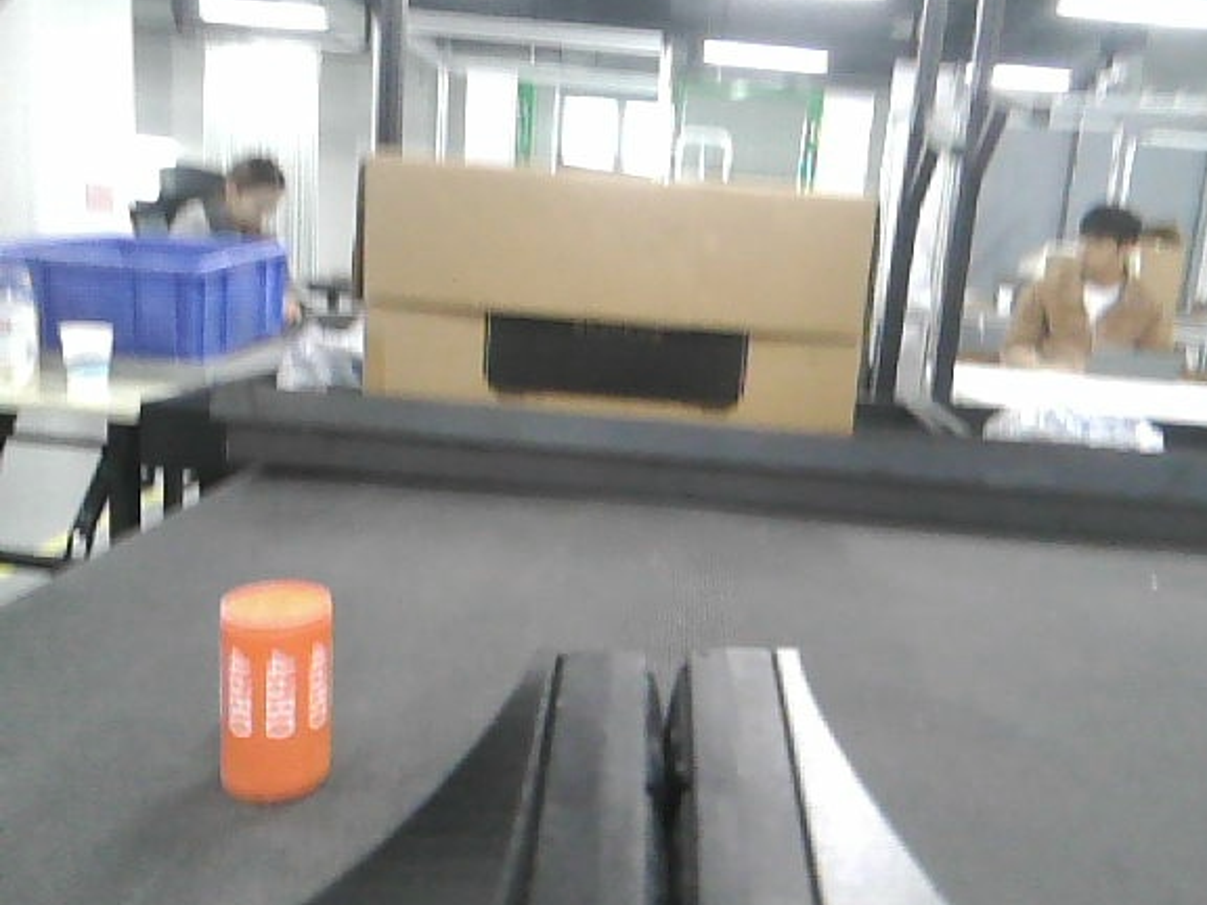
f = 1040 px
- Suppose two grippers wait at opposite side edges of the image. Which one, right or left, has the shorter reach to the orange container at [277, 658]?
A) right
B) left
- B
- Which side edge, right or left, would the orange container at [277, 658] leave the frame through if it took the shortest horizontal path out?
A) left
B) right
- A
